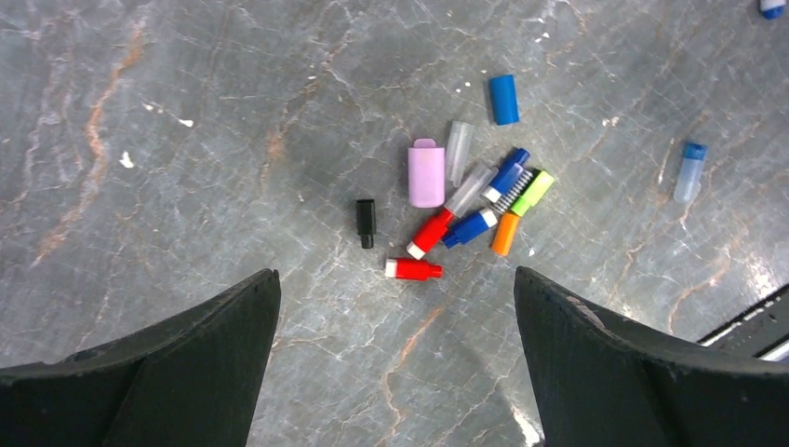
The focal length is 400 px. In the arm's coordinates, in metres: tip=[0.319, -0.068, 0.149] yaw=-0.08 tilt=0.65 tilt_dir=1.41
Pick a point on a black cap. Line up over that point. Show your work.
Black cap: pixel (366, 205)
Where the gripper would land: (385, 205)
Gap right in the image ≈ -0.013 m
Gap up in the image ≈ 0.003 m
Image right, in the arm's axes = (cos(yaw), sin(yaw)) = (cos(-0.08), sin(-0.08)) = (0.997, -0.080)
Image up, in the arm's axes = (-sin(yaw), cos(yaw)) = (0.080, 0.997)
Move = gap right * image right + gap up * image up = -0.013 * (0.997, -0.080) + 0.003 * (0.080, 0.997) = (-0.013, 0.004) m
Target = tip + move = (0.319, -0.068) + (-0.013, 0.004) = (0.306, -0.064) m
Distance to move = sqrt((-0.013)^2 + 0.004^2) = 0.014 m
Lined up before the move (within 0.02 m)? 0.014 < 0.02, so yes
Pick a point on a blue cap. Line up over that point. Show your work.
Blue cap: pixel (500, 84)
Where the gripper would land: (385, 205)
Gap right in the image ≈ 0.075 m
Gap up in the image ≈ 0.081 m
Image right, in the arm's axes = (cos(yaw), sin(yaw)) = (cos(-0.08), sin(-0.08)) = (0.997, -0.080)
Image up, in the arm's axes = (-sin(yaw), cos(yaw)) = (0.080, 0.997)
Move = gap right * image right + gap up * image up = 0.075 * (0.997, -0.080) + 0.081 * (0.080, 0.997) = (0.081, 0.075) m
Target = tip + move = (0.319, -0.068) + (0.081, 0.075) = (0.400, 0.007) m
Distance to move = sqrt(0.081^2 + 0.075^2) = 0.110 m
Lined up before the move (within 0.02 m)? 0.110 >= 0.02, so no
